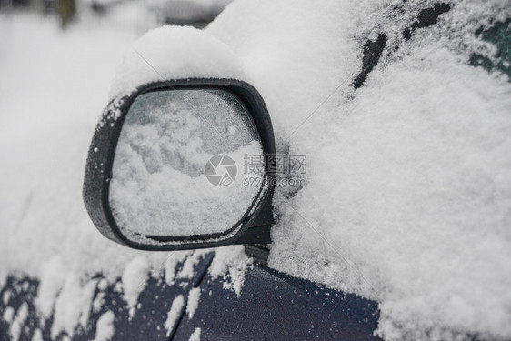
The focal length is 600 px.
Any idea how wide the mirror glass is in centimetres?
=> 17.7
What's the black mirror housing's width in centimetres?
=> 19.4
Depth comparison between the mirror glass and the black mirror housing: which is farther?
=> mirror glass
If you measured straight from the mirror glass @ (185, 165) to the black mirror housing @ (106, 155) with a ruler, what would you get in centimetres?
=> 11.7
